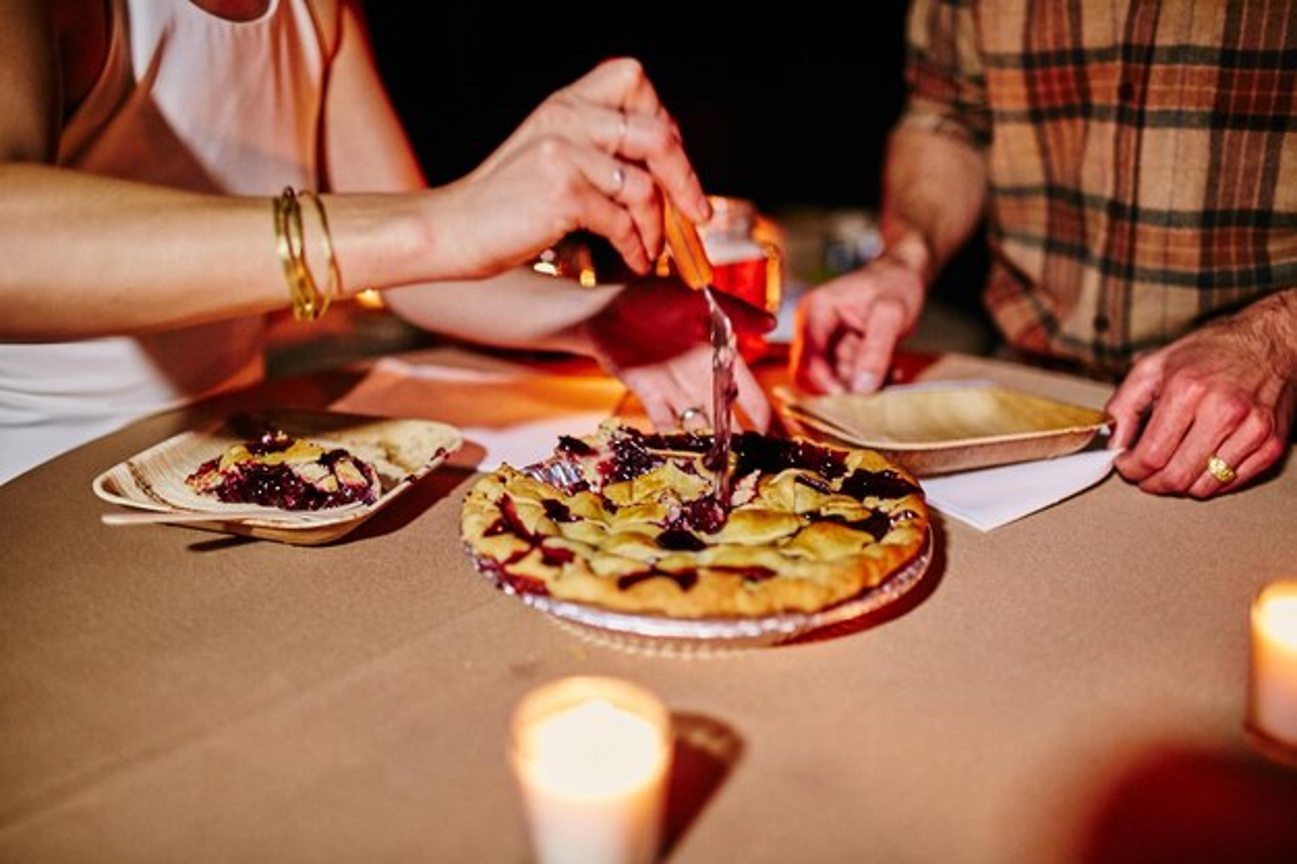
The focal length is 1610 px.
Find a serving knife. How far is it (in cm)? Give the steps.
Pixel: (717, 336)
Edge pixels: (670, 202), (728, 508)
Size in the image = √((728 - 670)² + (508 - 202)²) = 311 px
Real size ≈ 16.9 cm
Depth = focal length · real size / size in the image = 1610 · 16.9 / 311 = 87.5 cm
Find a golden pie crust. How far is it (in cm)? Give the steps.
Pixel: (676, 525)
Edge pixels: (460, 525), (925, 525)
Size in the image = 925 - 460 = 465 px
Real size ≈ 23.6 cm
Depth = focal length · real size / size in the image = 1610 · 23.6 / 465 = 81.7 cm
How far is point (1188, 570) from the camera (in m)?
0.839
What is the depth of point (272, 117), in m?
1.109
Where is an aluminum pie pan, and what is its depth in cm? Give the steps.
Pixel: (713, 628)
Edge pixels: (502, 591), (920, 579)
Size in the image = √((920 - 502)² + (591 - 579)²) = 418 px
Real size ≈ 19.0 cm
Depth = focal length · real size / size in the image = 1610 · 19.0 / 418 = 73.2 cm
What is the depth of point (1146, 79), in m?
1.202
